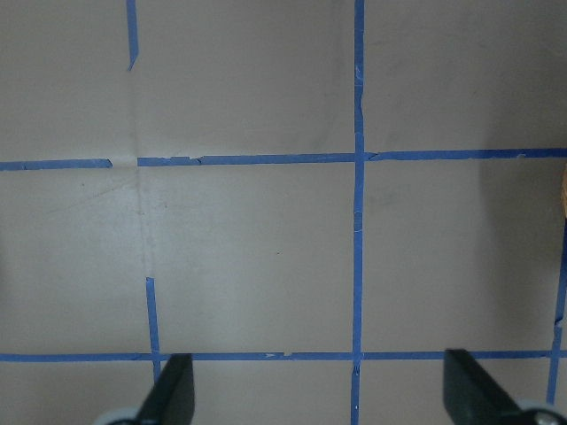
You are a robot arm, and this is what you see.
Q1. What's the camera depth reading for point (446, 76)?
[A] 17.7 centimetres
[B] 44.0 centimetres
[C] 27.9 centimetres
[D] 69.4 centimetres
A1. B

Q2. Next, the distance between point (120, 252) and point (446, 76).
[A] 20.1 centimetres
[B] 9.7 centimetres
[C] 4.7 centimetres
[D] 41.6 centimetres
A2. D

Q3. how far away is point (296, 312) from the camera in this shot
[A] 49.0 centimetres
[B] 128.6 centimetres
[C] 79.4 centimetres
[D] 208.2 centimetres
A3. A

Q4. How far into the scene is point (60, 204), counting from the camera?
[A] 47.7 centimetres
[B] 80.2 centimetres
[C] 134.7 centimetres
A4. A

